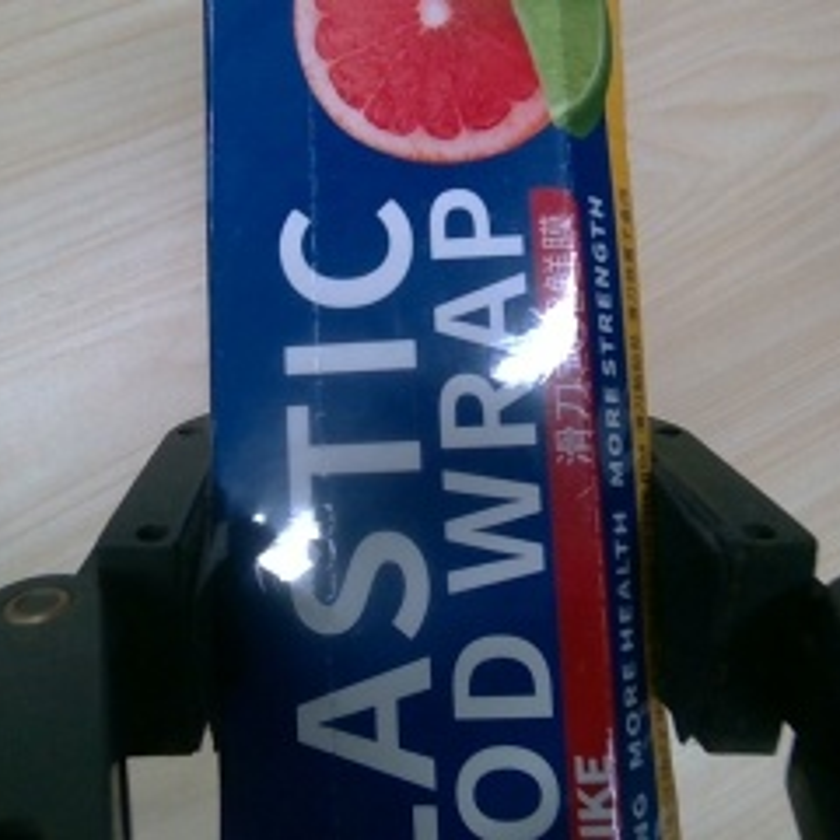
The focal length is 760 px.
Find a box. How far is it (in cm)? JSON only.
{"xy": [439, 712], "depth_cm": 6.7}
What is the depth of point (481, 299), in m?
0.071
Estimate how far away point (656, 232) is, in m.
0.267
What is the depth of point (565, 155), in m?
0.072
